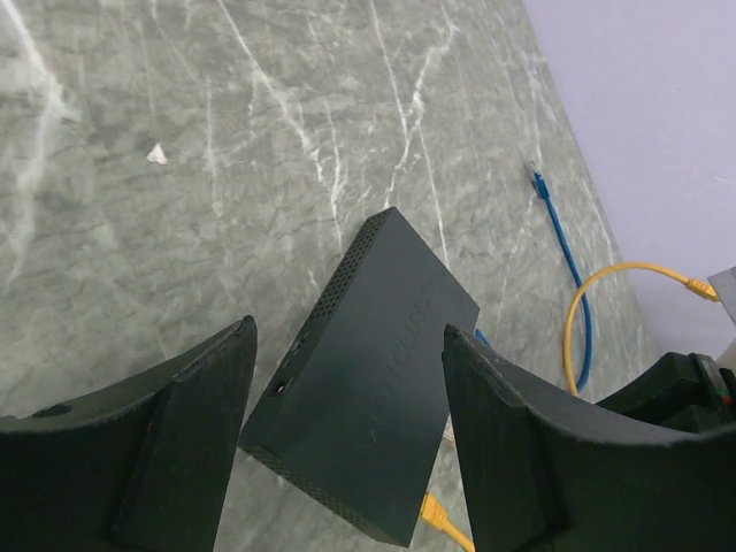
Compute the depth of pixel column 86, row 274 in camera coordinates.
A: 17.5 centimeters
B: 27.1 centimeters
A
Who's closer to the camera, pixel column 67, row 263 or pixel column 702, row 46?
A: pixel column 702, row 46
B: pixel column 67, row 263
B
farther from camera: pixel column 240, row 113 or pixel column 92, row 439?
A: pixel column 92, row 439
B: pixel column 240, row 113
B
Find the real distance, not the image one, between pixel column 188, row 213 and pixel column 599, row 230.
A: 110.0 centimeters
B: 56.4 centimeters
B
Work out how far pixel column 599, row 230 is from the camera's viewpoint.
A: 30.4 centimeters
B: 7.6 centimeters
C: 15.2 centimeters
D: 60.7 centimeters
D
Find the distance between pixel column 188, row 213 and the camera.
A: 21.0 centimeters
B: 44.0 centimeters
A
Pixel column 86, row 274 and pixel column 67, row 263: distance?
0.8 centimeters
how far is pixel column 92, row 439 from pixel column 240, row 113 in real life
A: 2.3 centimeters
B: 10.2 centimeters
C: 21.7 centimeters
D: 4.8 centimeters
C
